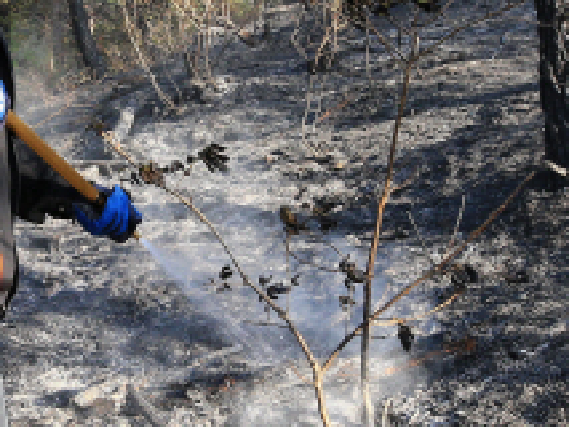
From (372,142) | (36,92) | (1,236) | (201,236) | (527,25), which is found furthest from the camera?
(36,92)

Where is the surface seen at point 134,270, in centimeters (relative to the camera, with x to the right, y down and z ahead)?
(-82, 31, 523)

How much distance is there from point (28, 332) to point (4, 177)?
267 centimetres

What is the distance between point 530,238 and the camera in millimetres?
4617

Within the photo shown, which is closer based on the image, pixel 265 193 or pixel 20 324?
pixel 20 324

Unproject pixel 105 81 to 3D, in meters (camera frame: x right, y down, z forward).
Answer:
(-2.43, -1.81, 12.86)

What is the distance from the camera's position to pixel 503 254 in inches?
179

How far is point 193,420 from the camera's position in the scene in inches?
138

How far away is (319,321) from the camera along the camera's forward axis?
14.0 feet

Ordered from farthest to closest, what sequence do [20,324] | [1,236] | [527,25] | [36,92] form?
[36,92]
[527,25]
[20,324]
[1,236]

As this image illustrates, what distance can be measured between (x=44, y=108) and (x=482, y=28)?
559 centimetres

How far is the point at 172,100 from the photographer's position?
29.8 ft

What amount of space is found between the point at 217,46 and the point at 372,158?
571 cm

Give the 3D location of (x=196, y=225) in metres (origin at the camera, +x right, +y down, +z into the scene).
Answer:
(-0.53, 0.07, 5.73)

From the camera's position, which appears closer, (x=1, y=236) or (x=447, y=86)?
(x=1, y=236)

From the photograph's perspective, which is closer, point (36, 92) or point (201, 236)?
point (201, 236)

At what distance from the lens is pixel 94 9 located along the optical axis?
2075cm

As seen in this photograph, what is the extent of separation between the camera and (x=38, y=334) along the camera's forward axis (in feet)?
14.7

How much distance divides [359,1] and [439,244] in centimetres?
204

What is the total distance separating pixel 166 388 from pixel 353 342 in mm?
779

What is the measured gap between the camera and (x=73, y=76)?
49.4 ft

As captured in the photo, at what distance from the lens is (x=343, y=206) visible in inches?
219

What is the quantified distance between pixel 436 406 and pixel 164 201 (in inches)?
125
